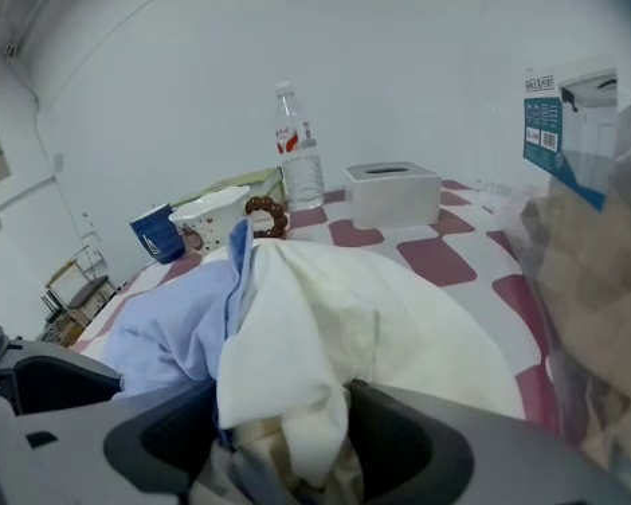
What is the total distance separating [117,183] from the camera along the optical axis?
3.709 feet

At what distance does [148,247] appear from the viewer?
0.900 feet

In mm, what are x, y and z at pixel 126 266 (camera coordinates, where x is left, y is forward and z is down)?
(1877, 1530, 77)

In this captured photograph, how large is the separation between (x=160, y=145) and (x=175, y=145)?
0.119 meters

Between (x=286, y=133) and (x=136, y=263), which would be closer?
(x=286, y=133)

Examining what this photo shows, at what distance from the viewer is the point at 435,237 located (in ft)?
0.816

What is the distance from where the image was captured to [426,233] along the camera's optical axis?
0.851 feet

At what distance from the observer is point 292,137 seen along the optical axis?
32.3 cm

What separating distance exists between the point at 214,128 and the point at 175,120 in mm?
274

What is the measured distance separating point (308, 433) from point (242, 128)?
4.336 feet

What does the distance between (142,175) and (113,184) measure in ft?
1.131

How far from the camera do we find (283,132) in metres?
0.322

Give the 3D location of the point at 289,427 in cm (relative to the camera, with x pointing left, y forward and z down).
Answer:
(0.8, 5.9, 6.5)

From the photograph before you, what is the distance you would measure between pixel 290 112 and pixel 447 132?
0.418 metres

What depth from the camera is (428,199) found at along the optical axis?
0.864 feet

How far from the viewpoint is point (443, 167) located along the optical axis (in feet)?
1.705

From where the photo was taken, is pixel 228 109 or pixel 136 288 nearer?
pixel 136 288

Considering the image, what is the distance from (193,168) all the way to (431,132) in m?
1.283

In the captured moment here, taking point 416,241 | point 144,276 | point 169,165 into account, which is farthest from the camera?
point 169,165

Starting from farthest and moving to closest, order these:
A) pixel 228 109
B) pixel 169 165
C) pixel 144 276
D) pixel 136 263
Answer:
pixel 136 263 > pixel 169 165 > pixel 228 109 > pixel 144 276

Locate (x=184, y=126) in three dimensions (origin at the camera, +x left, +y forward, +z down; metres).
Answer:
(0.757, 1.010, -0.798)

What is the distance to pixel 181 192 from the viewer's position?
1.228 meters

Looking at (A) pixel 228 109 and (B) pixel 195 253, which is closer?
(B) pixel 195 253
